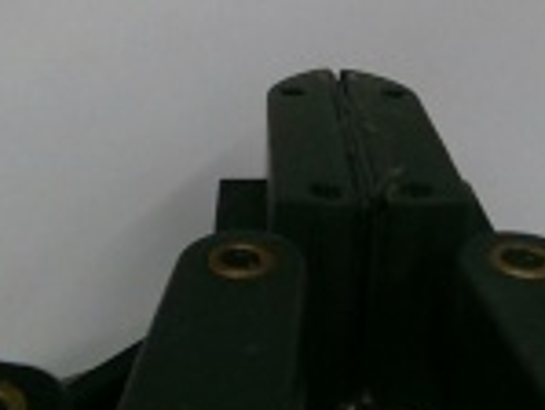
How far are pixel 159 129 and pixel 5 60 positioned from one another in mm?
32

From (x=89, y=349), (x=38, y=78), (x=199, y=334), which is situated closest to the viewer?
(x=199, y=334)

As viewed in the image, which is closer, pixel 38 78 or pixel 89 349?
pixel 89 349

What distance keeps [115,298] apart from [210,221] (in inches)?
0.73

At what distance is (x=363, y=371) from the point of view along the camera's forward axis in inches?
3.25

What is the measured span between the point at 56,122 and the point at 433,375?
80mm

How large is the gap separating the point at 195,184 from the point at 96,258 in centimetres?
1.9

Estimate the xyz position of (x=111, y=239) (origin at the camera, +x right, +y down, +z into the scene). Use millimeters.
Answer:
(-25, 5, 125)

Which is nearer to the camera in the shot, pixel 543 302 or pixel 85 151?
pixel 543 302

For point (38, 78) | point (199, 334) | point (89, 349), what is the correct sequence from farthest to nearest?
point (38, 78), point (89, 349), point (199, 334)

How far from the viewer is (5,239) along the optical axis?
0.125 m

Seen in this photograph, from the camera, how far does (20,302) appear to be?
0.395 feet

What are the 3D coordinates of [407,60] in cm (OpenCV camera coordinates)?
(2.4, -2.6, 13.9)

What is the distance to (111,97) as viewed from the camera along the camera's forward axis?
13.6 cm

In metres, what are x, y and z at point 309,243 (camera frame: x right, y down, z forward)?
(0.004, 0.004, 0.079)

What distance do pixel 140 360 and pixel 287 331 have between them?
0.012 metres

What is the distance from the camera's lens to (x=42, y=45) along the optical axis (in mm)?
140

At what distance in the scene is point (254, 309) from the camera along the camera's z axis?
0.067m

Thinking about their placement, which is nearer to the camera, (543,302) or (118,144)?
(543,302)

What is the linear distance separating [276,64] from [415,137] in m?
0.055

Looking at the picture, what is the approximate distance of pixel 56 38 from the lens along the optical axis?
0.141 m

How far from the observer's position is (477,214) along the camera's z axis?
82 mm

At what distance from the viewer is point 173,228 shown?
12.6 cm
